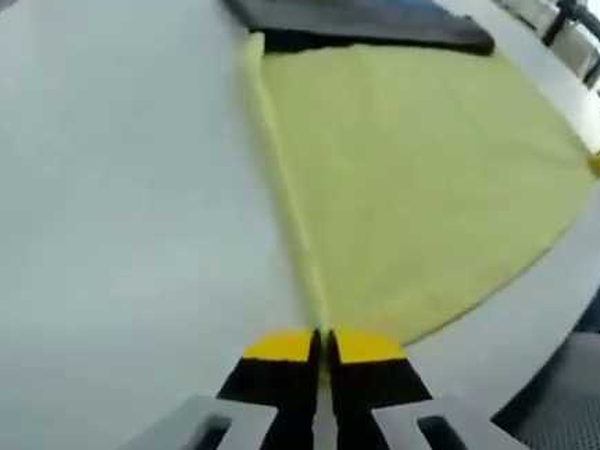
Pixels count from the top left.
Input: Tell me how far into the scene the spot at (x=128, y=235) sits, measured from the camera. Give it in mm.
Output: ~135 millimeters
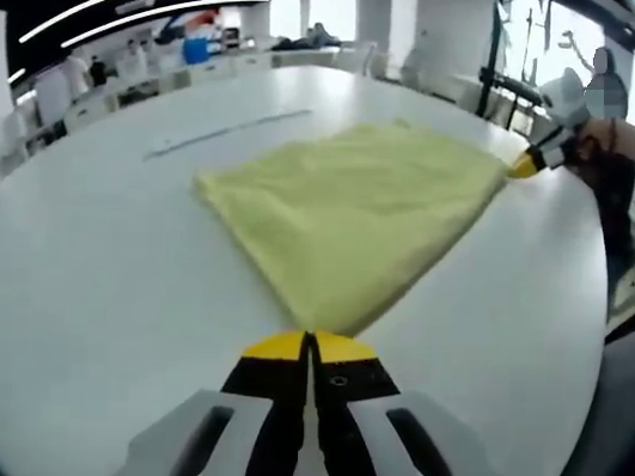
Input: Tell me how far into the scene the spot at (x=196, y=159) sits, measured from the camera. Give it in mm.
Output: ~286 millimeters
